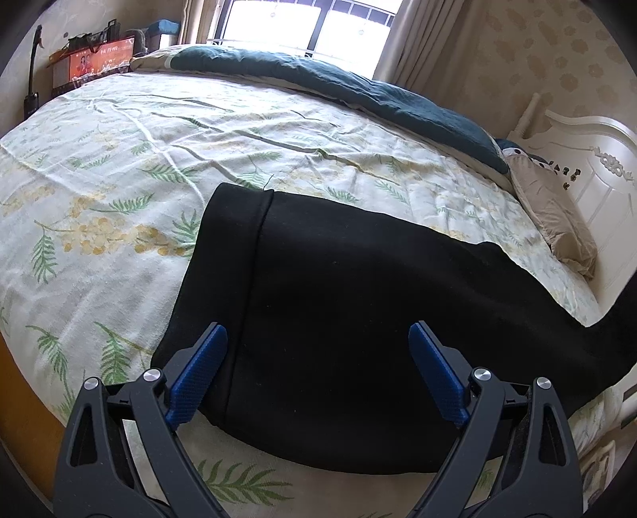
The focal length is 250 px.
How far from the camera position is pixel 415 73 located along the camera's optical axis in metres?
1.099

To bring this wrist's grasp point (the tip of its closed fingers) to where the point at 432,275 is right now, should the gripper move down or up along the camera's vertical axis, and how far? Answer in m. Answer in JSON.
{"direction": "up", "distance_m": 0.024}

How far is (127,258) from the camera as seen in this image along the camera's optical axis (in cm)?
12.9

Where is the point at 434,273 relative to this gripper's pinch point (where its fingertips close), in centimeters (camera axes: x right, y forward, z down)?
(7.7, 1.7, -2.5)

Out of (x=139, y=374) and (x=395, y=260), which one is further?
(x=395, y=260)

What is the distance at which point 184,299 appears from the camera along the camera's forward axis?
12.0 centimetres

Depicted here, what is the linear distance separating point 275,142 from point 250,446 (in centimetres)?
32.9

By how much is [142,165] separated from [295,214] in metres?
0.177

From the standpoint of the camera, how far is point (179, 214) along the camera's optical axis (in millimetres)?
169

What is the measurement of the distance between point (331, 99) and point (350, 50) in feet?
3.435

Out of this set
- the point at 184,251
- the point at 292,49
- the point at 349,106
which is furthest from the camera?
the point at 292,49

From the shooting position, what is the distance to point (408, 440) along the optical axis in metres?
0.091

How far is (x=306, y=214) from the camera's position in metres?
0.164

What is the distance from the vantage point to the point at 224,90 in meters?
0.480

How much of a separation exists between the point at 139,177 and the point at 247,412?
0.711 ft

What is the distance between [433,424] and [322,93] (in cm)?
80.1

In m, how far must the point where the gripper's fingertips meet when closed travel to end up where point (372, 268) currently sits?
0.043

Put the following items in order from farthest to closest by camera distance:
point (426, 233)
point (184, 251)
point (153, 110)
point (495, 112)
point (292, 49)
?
point (292, 49) > point (495, 112) > point (153, 110) > point (426, 233) > point (184, 251)

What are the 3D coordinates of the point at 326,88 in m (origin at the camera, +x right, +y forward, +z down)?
(0.027, 0.621, -0.517)

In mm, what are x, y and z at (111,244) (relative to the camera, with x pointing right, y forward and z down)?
(-149, 130, -10)

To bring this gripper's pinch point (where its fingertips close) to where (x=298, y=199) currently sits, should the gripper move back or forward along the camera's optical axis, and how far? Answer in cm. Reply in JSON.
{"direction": "forward", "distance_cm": 4.8}

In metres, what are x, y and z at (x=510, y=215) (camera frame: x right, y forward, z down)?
(0.520, 0.503, -0.115)

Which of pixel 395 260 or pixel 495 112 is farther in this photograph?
pixel 495 112

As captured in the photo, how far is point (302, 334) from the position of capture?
116 mm

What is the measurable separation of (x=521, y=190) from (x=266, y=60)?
3.167 feet

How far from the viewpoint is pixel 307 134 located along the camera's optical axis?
1.182 ft

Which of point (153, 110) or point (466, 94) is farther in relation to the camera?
point (466, 94)
